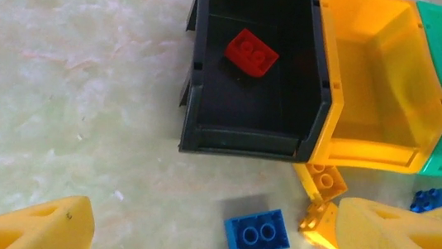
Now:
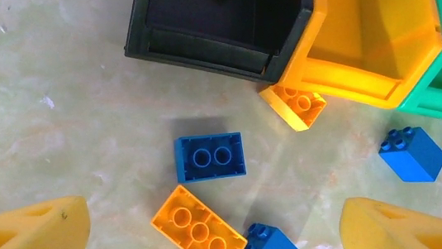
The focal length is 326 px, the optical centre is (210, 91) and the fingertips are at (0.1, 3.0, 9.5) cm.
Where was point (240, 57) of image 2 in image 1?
[274, 144]
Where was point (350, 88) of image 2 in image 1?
[373, 159]
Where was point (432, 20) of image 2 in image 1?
[437, 94]
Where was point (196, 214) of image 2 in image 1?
out of view
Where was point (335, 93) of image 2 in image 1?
[359, 164]
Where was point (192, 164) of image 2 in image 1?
[242, 241]
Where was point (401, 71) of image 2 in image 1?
[417, 139]
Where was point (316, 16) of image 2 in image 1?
[334, 107]
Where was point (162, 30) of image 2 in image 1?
[209, 129]
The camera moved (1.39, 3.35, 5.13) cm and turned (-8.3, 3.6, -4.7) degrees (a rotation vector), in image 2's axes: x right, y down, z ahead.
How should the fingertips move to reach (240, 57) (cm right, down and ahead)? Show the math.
In image 1: (274, 144)
Lens distortion: small
Without the rotation = (274, 144) rotated by (8.3, -3.6, 4.7) degrees = (250, 100)
Shift in y = 100 − 57 = 43 px
Pixels from centre = 100 − 91 = 9 px
Depth = (focal length × move down − pixels from centre × move ahead) / shift = (326 × 3.35 − 9 × 5.13) / 43 = (1092.1 − 46.17) / 43 = 1045.93 / 43 = 24.3 cm
Right of the camera = (x − centre x) × depth / focal length = (240 − 210) × 24.3 / 326 = 2.2 cm
Down from the camera = (y − centre y) × depth / focal length = (57 − 91) × 24.3 / 326 = -2.5 cm
Offset = (right, down, depth) − fingertips = (2.2, -2.5, 24.3) − (0.1, 3.0, 9.5) = (2.1, -5.5, 14.8) cm
Between the fingers? no
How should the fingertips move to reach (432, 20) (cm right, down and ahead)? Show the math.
In image 1: (437, 94)
Lens distortion: small
Without the rotation = (437, 94) rotated by (8.3, -3.6, 4.7) degrees = (410, 65)
Shift in y = 65 − 20 = 45 px
Pixels from centre = 65 − 91 = -26 px
Depth = (focal length × move down − pixels from centre × move ahead) / shift = (326 × 3.35 − (-26) × 5.13) / 45 = (1092.1 − (-133.38)) / 45 = 1225.48 / 45 = 27.2 cm
Right of the camera ≈ 18.8 cm
Down from the camera ≈ -6.0 cm
Offset = (right, down, depth) − fingertips = (18.8, -6.0, 27.2) − (0.1, 3.0, 9.5) = (18.7, -9.0, 17.7) cm
Between the fingers? no
